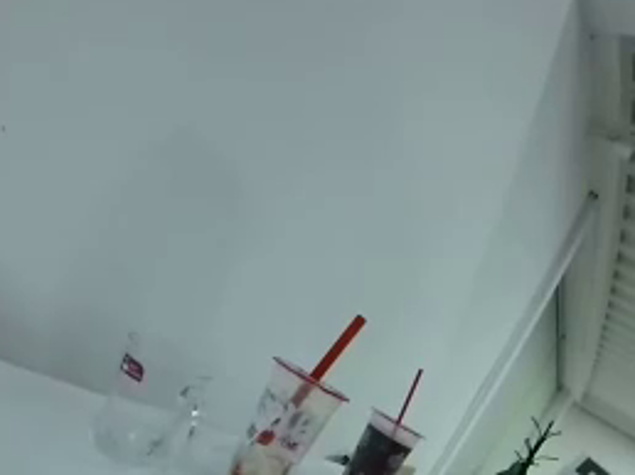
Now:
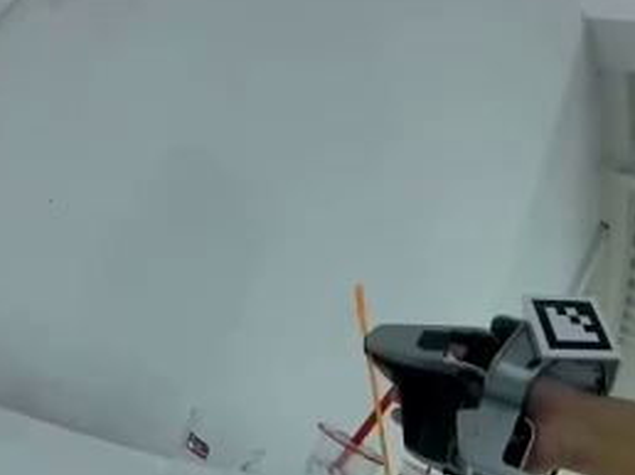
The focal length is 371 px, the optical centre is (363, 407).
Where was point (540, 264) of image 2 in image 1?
[523, 232]
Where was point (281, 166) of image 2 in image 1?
[247, 98]
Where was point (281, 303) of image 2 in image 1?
[246, 244]
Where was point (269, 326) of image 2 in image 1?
[233, 267]
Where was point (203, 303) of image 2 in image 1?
[160, 239]
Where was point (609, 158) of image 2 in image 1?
[599, 125]
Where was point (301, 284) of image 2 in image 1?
[268, 224]
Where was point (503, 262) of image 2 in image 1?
[487, 220]
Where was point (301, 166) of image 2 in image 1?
[268, 99]
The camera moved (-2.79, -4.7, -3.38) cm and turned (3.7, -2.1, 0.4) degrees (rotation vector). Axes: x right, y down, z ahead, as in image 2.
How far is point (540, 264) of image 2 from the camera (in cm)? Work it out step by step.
In image 1: (523, 232)
Lens distortion: too large to triangulate
Depth ≈ 129.5 cm
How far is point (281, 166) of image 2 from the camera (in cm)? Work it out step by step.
In image 1: (247, 98)
Lens distortion: too large to triangulate
Depth ≈ 47.7 cm
